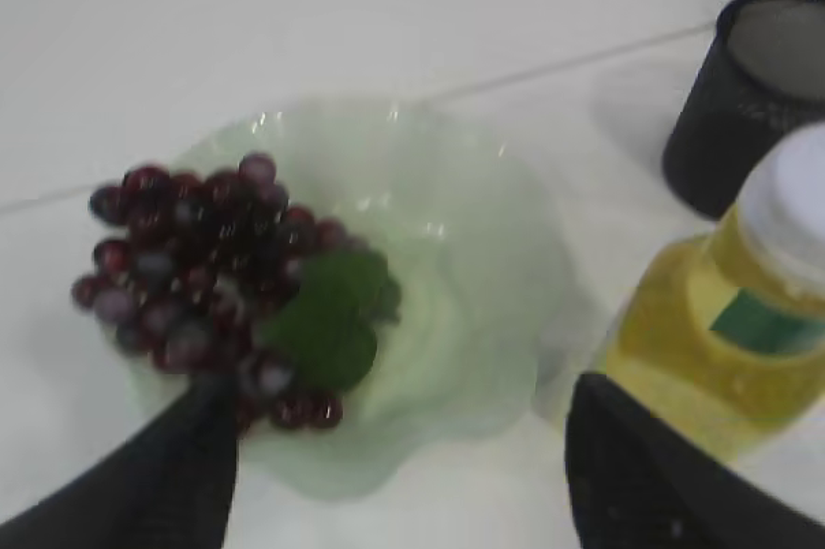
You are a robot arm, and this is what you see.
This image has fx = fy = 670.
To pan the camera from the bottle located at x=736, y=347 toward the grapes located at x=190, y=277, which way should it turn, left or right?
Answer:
left
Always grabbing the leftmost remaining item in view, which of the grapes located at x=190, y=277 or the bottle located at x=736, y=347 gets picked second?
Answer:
the bottle
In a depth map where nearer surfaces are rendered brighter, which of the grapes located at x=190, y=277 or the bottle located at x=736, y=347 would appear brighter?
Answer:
the bottle
